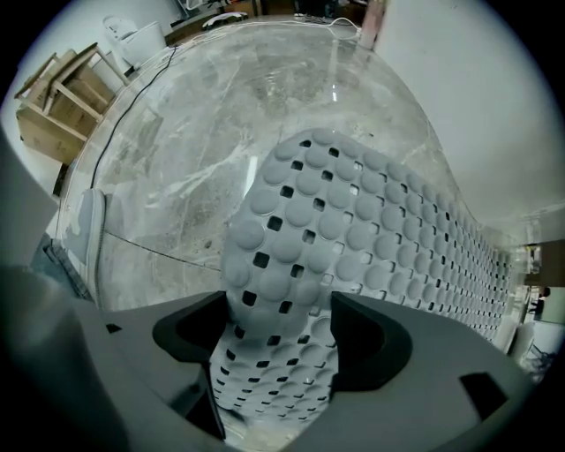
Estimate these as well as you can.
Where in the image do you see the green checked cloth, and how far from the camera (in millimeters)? I don't see any green checked cloth in this image.
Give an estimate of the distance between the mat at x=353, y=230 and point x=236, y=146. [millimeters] Roughly 152 millimetres.
